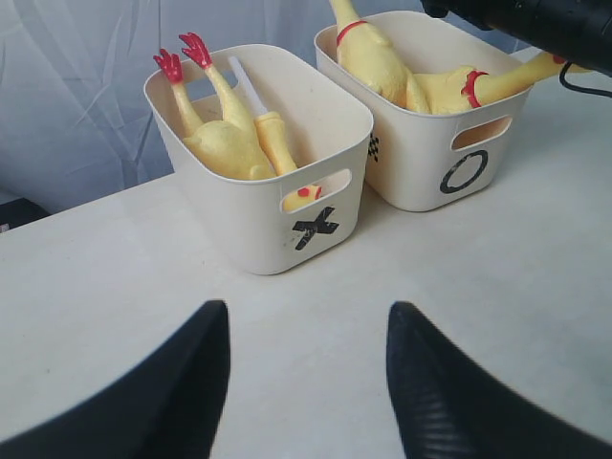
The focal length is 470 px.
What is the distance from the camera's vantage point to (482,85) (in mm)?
513

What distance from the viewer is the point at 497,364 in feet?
1.417

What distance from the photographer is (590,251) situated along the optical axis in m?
0.527

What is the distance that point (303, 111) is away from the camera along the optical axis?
59.3 cm

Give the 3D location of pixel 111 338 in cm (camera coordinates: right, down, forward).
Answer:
(-19.0, 12.7, 46.5)

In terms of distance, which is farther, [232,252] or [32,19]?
[32,19]

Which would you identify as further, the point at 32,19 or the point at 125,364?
the point at 32,19

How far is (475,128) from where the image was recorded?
0.521m

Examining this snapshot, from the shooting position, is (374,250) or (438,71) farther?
(438,71)

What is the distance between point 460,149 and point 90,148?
22.16 inches

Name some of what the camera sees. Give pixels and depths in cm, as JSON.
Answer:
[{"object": "white rod", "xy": [250, 88], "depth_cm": 58.0}]

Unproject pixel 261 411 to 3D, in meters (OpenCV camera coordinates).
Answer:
(-0.038, 0.175, 0.409)

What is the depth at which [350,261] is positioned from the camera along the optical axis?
527 mm

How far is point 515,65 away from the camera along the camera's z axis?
1.752 ft

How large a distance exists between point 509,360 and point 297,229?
230mm

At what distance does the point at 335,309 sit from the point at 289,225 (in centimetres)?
10.1

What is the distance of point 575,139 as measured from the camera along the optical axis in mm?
679

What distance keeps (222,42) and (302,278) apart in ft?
1.335
